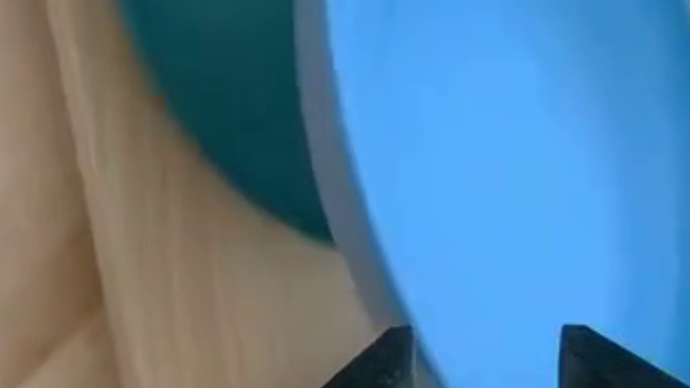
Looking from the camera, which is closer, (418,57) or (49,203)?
(418,57)

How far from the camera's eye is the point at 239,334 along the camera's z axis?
0.227 metres

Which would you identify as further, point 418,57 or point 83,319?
point 83,319

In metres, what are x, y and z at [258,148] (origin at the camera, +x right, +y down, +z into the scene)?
(-0.026, -0.014, 0.223)

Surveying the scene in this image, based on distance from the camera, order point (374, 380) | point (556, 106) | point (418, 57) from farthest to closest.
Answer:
point (556, 106) > point (418, 57) > point (374, 380)

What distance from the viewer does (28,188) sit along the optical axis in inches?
9.31

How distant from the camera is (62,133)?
24.7cm

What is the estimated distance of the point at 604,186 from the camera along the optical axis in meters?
0.234

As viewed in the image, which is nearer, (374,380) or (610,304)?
(374,380)

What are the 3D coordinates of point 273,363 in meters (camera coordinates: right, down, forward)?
(-0.023, 0.058, 0.232)

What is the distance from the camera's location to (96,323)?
240 mm

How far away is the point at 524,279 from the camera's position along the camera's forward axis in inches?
7.86

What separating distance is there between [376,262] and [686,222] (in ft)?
0.526

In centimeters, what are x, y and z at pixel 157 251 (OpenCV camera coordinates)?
(-5.6, 1.8, 21.6)

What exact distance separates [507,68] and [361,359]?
0.152m

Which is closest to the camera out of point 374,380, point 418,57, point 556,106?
point 374,380

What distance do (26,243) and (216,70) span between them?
8.4 cm

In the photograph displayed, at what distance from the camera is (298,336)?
0.240m

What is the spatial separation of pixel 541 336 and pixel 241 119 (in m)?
0.114

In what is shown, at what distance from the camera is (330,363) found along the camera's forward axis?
0.247 m

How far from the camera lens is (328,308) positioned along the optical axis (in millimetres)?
251

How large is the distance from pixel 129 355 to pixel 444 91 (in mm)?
120

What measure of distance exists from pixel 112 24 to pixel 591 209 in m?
0.166
